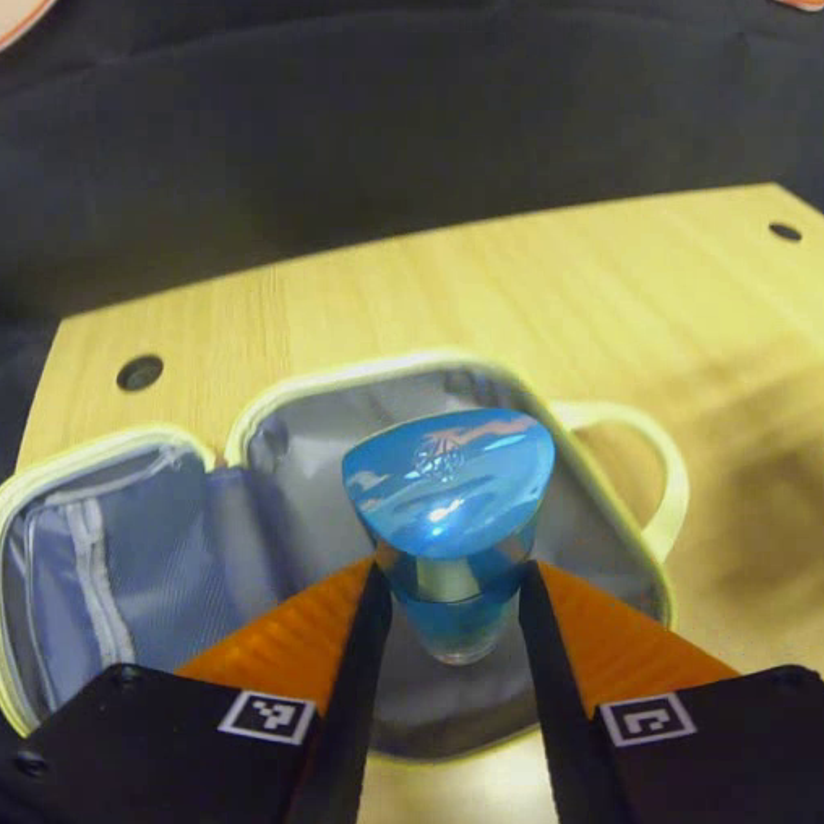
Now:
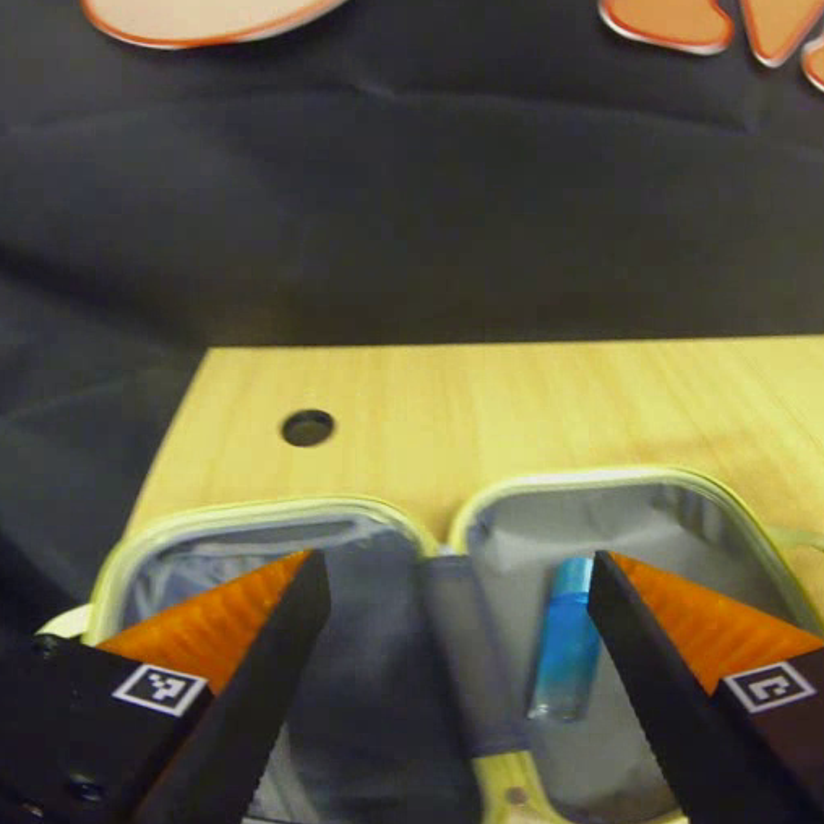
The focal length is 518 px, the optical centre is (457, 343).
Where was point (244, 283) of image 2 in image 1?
[57, 256]
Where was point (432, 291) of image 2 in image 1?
[219, 222]
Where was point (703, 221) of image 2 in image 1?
[474, 99]
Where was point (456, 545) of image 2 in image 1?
[234, 457]
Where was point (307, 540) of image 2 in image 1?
[129, 475]
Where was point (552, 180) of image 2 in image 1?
[296, 92]
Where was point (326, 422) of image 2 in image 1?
[157, 364]
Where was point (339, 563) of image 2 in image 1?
[154, 491]
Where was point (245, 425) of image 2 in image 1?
[89, 383]
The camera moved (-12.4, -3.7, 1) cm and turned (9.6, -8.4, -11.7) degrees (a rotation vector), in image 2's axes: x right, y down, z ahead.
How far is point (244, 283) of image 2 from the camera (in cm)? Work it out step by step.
In image 1: (57, 256)
Lens distortion: too large to triangulate
Depth by eye ≈ 50.8 cm
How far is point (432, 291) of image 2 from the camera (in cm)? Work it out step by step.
In image 1: (219, 222)
Lens distortion: too large to triangulate
Depth by eye ≈ 53.9 cm
